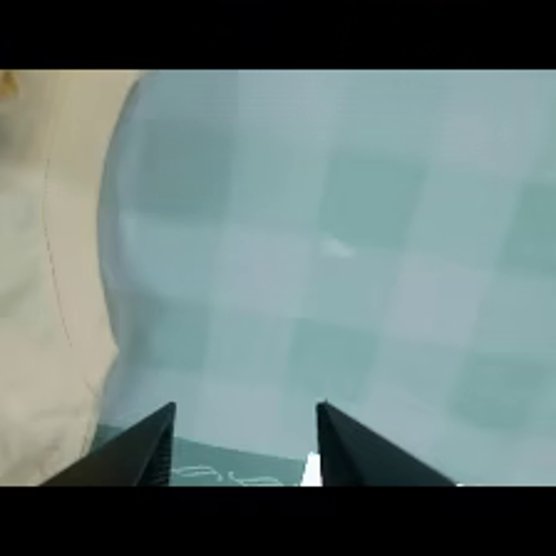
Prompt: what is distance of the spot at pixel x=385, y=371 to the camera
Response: 282 millimetres

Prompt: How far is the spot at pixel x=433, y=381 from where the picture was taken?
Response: 281 millimetres

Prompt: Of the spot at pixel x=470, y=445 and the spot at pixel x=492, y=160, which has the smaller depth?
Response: the spot at pixel x=492, y=160

